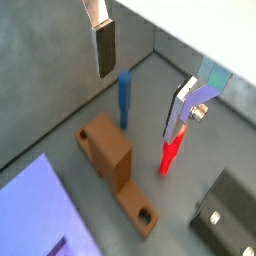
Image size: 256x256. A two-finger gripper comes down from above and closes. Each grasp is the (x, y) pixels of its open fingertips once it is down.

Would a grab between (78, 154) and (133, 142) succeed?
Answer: Yes

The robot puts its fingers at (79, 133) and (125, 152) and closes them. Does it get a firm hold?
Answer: No

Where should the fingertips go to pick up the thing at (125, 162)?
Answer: [[87, 176], [134, 139]]

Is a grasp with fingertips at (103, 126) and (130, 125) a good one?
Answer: No

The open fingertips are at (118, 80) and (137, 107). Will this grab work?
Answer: Yes

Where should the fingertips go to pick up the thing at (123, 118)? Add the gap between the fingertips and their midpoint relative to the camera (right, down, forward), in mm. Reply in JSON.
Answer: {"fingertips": [[113, 94], [136, 94]], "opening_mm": 42, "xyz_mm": [0, -46, 279]}

